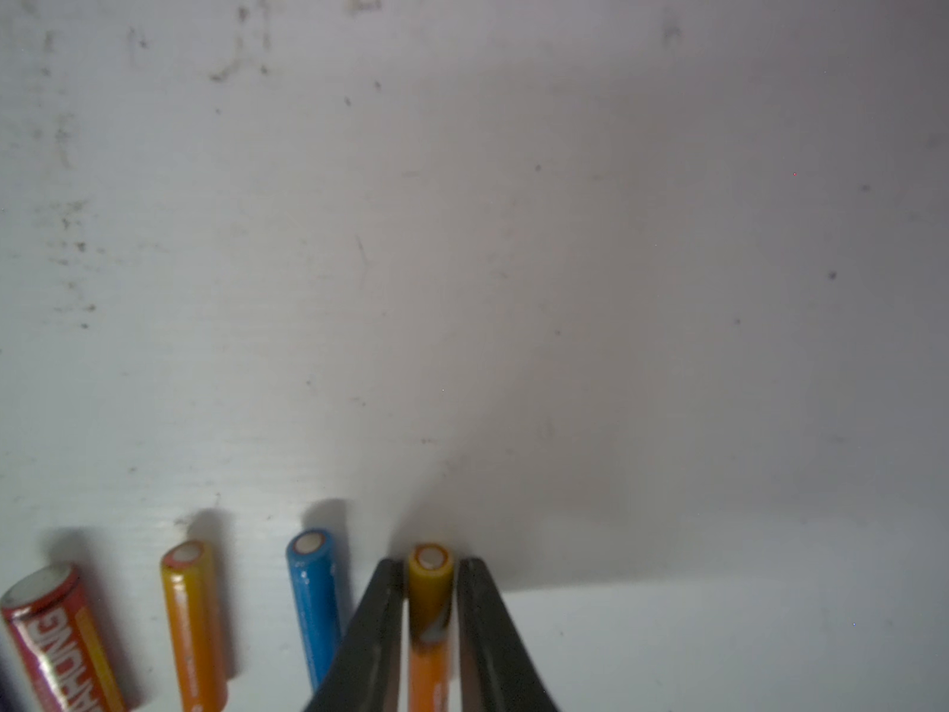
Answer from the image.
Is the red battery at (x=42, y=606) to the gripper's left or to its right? left
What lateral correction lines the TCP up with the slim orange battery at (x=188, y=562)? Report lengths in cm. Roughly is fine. left by 5
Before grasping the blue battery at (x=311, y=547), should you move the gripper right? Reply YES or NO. NO
